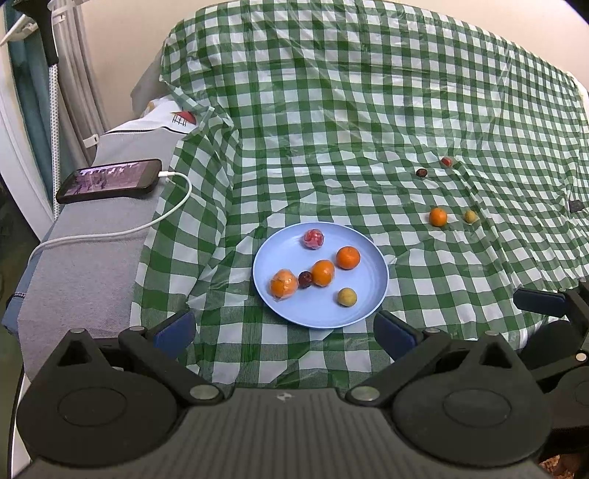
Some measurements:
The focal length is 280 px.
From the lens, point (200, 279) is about fifteen inches away.
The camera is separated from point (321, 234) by seventeen inches.
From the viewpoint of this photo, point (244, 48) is twenty-two inches away.
